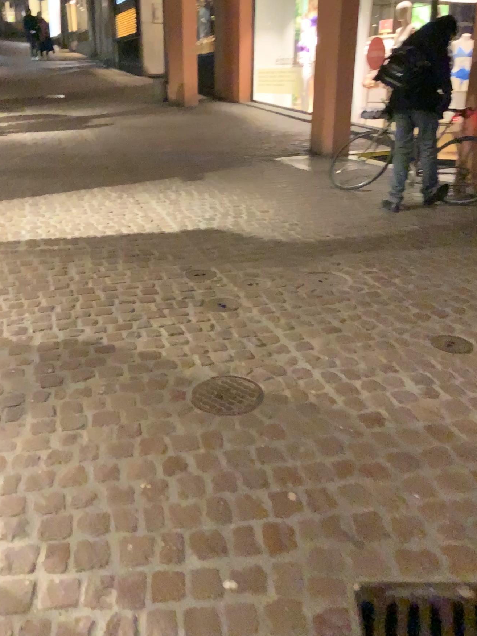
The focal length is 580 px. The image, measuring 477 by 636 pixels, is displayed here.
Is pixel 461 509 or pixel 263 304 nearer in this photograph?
pixel 461 509

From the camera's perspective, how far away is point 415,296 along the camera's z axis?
3.25m

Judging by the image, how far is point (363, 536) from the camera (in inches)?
66.7

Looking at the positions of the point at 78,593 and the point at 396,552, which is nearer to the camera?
the point at 78,593

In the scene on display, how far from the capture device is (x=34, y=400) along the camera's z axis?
2.22 m

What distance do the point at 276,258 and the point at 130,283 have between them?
1.02m

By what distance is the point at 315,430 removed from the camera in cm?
214

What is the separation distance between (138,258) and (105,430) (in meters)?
1.84

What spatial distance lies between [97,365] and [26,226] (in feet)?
7.32

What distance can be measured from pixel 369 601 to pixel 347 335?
1447 mm

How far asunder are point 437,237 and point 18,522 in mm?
3555

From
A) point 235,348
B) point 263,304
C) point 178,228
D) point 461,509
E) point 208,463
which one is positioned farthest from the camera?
point 178,228

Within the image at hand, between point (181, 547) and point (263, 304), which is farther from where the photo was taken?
point (263, 304)

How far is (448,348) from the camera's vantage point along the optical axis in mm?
2703

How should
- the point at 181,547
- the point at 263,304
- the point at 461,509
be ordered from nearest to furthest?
the point at 181,547, the point at 461,509, the point at 263,304

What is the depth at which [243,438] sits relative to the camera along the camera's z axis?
208 centimetres

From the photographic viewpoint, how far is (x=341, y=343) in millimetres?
2748

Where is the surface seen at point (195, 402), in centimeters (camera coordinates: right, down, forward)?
(-17, 33, 227)

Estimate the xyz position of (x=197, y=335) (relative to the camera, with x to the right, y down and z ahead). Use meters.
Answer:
(-0.20, 0.08, 2.78)

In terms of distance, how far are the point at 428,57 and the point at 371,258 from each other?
1.87 metres

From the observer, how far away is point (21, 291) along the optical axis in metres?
3.20

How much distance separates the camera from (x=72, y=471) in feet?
6.18

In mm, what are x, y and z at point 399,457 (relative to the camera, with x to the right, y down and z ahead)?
(552, 479, 2004)
